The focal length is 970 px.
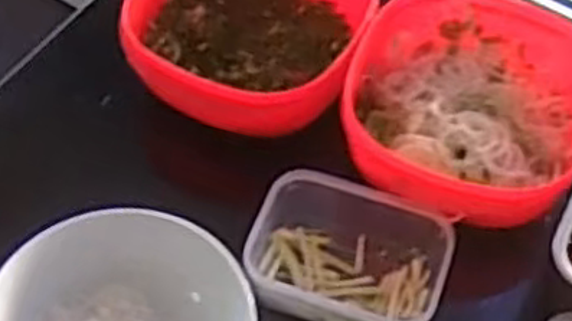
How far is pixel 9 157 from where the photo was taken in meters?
0.923

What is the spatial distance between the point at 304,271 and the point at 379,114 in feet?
0.517

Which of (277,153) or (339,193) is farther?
(277,153)

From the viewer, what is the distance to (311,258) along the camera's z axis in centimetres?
80.1

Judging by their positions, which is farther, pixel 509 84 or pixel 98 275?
pixel 509 84

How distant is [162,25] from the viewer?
922mm

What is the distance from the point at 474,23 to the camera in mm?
900

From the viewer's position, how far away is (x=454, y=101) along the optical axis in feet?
2.839

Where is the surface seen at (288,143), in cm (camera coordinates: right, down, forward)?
(0.3, -1.6, 90.1)

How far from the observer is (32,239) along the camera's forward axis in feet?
2.378

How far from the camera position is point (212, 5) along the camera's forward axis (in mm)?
950

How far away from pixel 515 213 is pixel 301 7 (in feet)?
1.055

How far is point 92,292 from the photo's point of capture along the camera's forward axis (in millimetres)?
760

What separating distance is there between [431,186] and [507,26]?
206 mm

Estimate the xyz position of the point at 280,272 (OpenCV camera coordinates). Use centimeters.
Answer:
(-0.5, 9.0, 79.0)

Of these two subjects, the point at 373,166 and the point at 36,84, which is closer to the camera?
the point at 373,166

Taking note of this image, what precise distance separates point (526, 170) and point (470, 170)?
4.7cm

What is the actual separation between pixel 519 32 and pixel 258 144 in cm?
26.1

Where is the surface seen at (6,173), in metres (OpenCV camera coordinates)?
(-0.264, 0.012, 0.919)

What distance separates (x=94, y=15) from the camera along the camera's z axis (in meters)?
1.013

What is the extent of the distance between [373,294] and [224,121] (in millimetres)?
198
